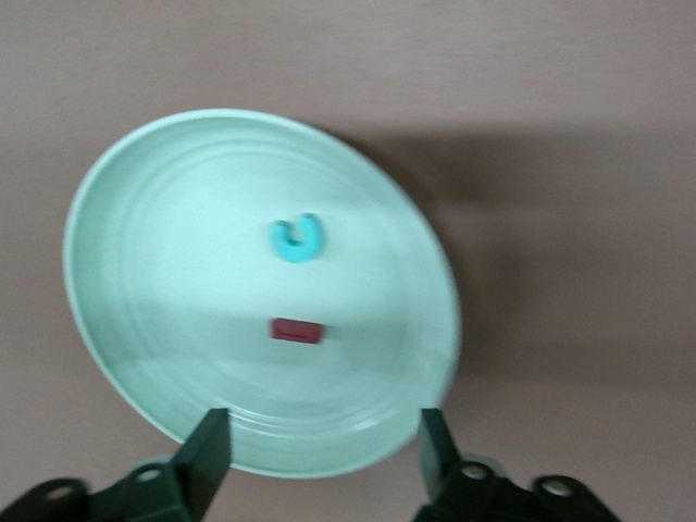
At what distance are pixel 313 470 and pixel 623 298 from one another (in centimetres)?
17.8

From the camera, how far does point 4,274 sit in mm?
255

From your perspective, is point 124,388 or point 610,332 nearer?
point 610,332

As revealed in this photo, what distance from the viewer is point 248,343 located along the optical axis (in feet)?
0.757

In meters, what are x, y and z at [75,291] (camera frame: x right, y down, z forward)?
(-0.141, 0.013, 0.214)

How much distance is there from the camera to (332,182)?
18.2 centimetres

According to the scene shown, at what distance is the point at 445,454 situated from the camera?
0.121 meters

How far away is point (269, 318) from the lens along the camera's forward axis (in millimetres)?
222

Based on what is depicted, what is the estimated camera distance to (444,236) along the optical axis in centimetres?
19.3

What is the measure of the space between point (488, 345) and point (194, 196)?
6.34 inches

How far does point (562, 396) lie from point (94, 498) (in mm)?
203

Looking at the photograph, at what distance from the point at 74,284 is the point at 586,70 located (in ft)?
0.824

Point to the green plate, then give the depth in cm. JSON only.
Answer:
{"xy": [164, 273], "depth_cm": 22.2}

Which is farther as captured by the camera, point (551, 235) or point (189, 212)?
point (189, 212)

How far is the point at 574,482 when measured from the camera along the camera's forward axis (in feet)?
0.337

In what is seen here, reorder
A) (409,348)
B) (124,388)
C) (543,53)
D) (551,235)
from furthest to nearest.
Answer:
1. (124,388)
2. (409,348)
3. (551,235)
4. (543,53)

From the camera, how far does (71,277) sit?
211 millimetres

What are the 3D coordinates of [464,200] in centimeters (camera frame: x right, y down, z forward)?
(5.0, -2.9, 18.5)
